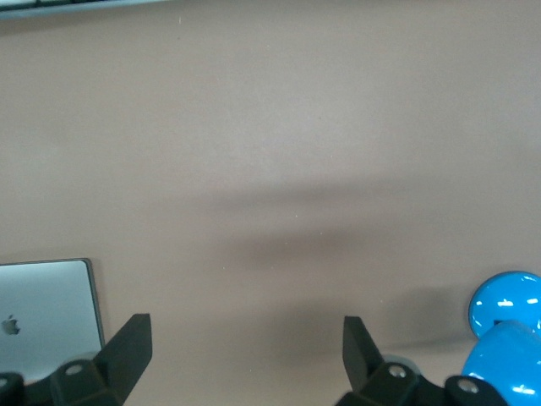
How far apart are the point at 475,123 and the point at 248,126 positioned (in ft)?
1.149

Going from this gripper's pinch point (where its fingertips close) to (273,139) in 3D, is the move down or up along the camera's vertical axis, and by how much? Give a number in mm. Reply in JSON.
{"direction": "up", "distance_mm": 162}

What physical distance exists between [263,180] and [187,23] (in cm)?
26.6

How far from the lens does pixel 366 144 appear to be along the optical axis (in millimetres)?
509

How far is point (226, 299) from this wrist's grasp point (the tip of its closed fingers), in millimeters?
407

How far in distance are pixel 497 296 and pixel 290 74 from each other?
484 mm

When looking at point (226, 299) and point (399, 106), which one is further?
point (226, 299)

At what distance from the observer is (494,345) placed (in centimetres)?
32.6

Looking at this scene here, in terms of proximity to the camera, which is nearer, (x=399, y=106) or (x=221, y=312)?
(x=399, y=106)

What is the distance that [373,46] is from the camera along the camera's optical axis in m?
0.489

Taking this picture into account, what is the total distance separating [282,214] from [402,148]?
214 mm

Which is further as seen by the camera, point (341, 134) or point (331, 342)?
point (331, 342)

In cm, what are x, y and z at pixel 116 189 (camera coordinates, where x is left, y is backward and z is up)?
(25.6, -53.3, 2.4)

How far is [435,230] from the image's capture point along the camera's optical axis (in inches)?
20.60

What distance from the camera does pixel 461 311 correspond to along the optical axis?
540 millimetres

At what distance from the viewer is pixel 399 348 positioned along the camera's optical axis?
552 millimetres

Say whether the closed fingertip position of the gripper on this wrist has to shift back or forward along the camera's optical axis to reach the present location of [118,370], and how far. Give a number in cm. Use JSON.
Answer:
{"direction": "back", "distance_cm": 4.6}

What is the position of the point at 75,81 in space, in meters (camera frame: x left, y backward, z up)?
(0.311, -0.512, 0.194)

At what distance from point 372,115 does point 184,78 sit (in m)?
0.296

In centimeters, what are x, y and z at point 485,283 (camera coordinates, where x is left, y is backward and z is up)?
(-34.7, -52.8, -13.0)

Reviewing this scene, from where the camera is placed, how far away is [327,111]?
1.654ft

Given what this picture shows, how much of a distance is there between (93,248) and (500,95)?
0.694m

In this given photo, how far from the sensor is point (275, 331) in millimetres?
557

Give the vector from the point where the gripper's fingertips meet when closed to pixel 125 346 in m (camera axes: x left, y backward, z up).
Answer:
(0.045, 0.041, 0.006)

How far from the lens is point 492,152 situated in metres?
0.503
